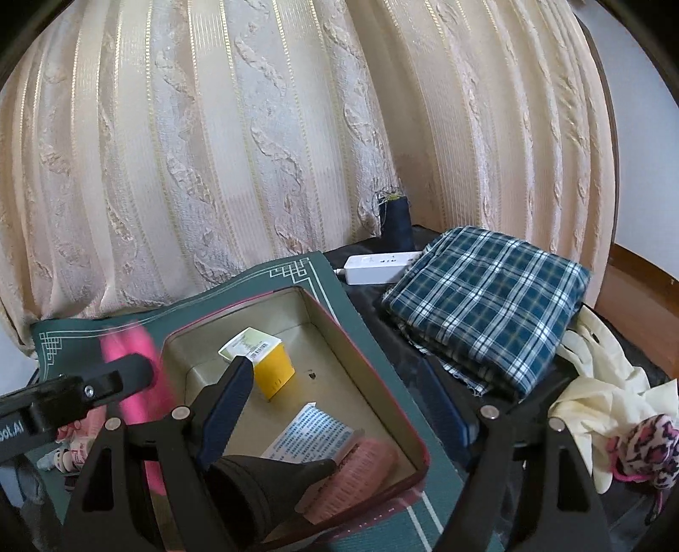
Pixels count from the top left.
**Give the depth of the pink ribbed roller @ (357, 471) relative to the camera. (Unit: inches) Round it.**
5 inches, roughly.

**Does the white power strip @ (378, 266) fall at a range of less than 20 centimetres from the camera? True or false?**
False.

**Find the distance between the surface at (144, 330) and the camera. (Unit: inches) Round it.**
I'd say 16 inches.

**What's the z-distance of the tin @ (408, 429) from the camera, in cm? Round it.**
The tin @ (408, 429) sits about 13 centimetres away.

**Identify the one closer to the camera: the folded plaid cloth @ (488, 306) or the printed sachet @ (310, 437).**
Pretty sure it's the printed sachet.

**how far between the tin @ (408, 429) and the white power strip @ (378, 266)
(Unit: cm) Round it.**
approx 27 centimetres

